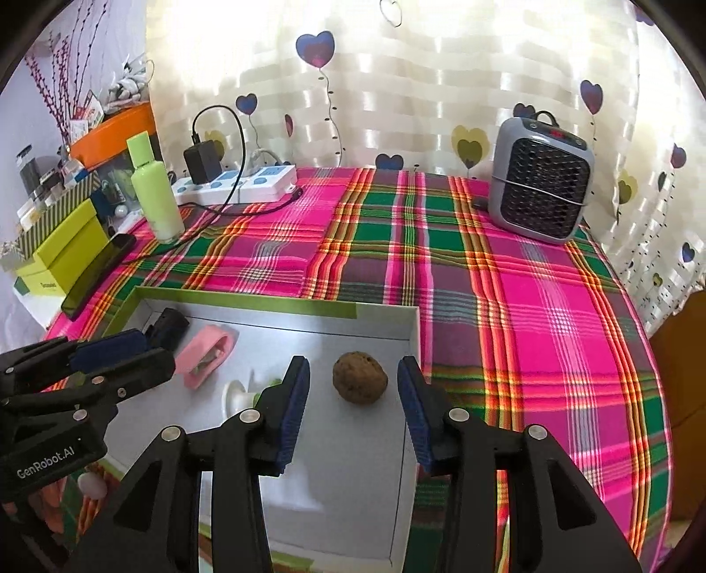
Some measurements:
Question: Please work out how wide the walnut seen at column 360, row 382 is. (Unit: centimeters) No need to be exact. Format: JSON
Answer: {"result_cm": 3}

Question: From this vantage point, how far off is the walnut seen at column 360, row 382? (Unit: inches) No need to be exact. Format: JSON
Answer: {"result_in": 5}

